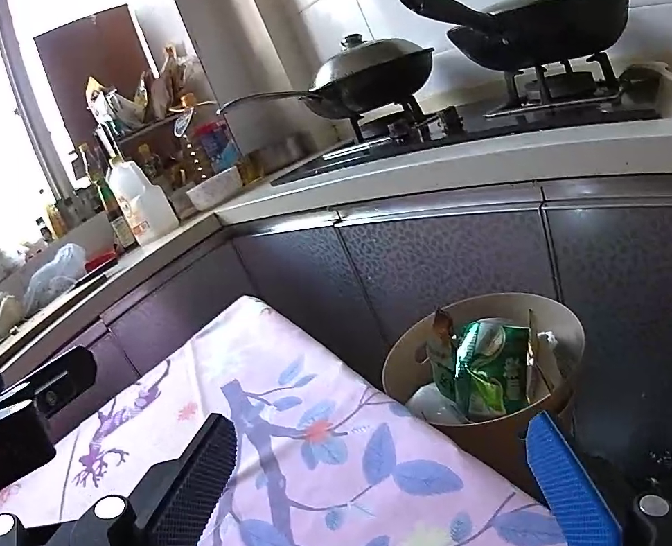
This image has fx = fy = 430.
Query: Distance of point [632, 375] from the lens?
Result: 0.482 m
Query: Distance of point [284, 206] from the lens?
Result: 0.802 m
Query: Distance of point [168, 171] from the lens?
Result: 1.322 m
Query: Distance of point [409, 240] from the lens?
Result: 0.657 m
